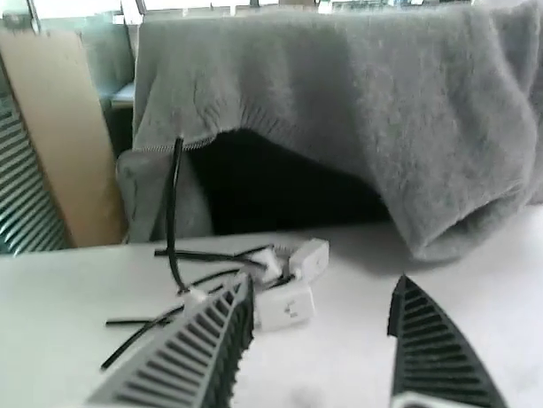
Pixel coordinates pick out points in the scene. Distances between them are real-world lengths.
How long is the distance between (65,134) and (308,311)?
1002 millimetres

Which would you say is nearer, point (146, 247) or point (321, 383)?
point (321, 383)

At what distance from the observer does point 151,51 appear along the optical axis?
0.40 metres

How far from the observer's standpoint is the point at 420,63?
352 millimetres

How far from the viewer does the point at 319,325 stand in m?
0.34

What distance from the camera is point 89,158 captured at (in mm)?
1233

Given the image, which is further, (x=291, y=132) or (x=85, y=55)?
(x=85, y=55)

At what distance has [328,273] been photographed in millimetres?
411

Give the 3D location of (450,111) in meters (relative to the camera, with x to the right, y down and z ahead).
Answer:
(0.158, -0.082, 0.352)

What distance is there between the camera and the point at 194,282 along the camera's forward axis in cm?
41.0

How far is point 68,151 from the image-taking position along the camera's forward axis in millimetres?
1110

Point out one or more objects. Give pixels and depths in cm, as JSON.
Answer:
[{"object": "grey cloth", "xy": [348, 108], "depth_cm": 38.2}]

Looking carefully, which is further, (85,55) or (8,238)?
(85,55)

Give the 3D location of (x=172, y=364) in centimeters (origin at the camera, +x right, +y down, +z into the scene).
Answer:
(-2.2, 3.5, 8.7)

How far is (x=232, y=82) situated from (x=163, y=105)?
2.77 inches

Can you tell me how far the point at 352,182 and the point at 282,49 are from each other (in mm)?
188

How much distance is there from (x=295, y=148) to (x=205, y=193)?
5.82 inches

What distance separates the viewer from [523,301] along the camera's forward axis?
355 mm
